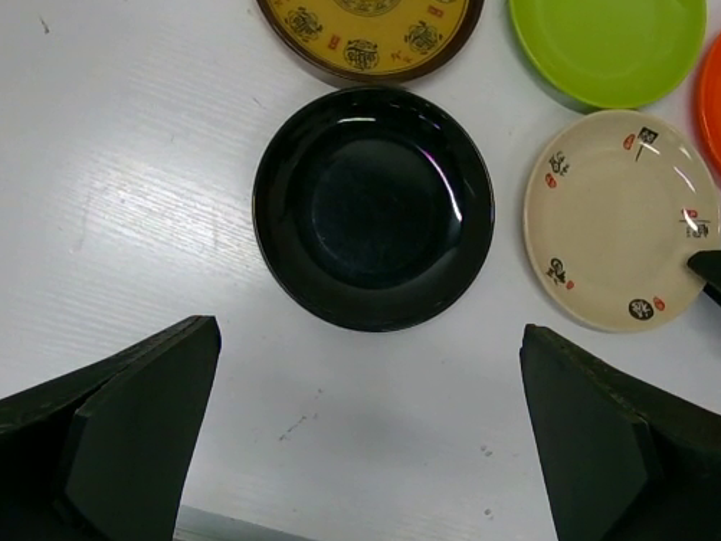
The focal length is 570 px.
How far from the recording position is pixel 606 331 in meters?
0.384

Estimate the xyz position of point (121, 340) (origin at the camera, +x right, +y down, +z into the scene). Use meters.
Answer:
(-0.139, 0.041, 0.335)

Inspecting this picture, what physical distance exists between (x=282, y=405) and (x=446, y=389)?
10.5 centimetres

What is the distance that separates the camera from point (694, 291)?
38.5 cm

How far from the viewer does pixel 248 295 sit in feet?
1.138

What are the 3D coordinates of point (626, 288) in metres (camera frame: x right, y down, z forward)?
(0.187, 0.013, 0.387)

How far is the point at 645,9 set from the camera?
1.285ft

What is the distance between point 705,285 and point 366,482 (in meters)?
0.274

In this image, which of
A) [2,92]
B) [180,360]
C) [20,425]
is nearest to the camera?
[20,425]

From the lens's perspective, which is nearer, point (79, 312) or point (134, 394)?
point (134, 394)

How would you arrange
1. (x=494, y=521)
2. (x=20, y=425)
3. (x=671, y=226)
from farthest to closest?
1. (x=671, y=226)
2. (x=494, y=521)
3. (x=20, y=425)

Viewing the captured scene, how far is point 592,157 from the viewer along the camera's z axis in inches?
15.19

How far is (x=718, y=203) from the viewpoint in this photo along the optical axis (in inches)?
15.44

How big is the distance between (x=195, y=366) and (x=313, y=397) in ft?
0.729

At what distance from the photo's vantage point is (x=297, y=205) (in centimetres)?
34.5

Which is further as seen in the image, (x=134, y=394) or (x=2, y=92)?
(x=2, y=92)

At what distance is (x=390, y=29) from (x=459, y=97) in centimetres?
6.2

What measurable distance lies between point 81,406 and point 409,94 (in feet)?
0.977

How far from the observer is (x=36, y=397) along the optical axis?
3.64 inches

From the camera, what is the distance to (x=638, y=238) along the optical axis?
0.390 meters

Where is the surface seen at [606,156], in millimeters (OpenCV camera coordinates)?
(173, -80, 388)

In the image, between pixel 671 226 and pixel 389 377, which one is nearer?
pixel 389 377

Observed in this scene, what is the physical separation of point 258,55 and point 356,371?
20.5 centimetres
